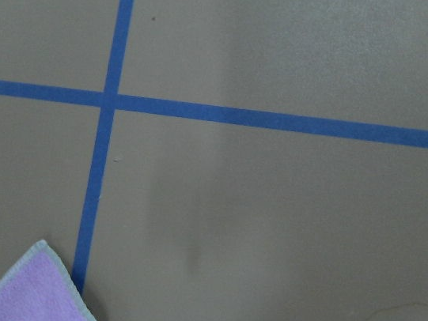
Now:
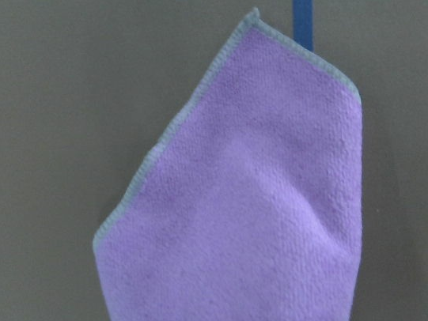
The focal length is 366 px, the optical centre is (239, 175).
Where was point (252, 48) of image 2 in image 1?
[38, 268]
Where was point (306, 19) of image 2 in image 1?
[85, 252]
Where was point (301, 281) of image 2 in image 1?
out of view
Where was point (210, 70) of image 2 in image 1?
[7, 275]
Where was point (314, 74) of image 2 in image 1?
[71, 306]
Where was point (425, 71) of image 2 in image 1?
[162, 317]
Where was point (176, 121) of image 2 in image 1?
out of view
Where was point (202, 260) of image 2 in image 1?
out of view
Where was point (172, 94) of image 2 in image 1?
out of view
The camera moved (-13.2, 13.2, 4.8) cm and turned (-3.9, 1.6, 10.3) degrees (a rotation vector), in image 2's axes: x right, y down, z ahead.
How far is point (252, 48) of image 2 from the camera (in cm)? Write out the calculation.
Match in image 1: (38, 268)
Lens distortion: small
With the camera's turn undone = (38, 268) rotated by (3.9, -1.6, -10.3) degrees = (46, 278)
Shift in y = 278 - 48 = 230 px
Pixels from centre = 278 - 175 = 103 px
Depth = (focal length × move down - pixels from centre × move ahead) / shift = (366 × 13.2 - 103 × 4.8) / 230 = (4831.2 - 494.4) / 230 = 4336.8 / 230 = 18.9 cm
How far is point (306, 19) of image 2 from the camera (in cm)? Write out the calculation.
Match in image 1: (85, 252)
Lens distortion: small
With the camera's turn undone = (85, 252) rotated by (3.9, -1.6, -10.3) degrees = (89, 254)
Shift in y = 254 - 19 = 235 px
Pixels from centre = 254 - 175 = 79 px
Depth = (focal length × move down - pixels from centre × move ahead) / shift = (366 × 13.2 - 79 × 4.8) / 235 = (4831.2 - 379.2) / 235 = 4452 / 235 = 18.9 cm
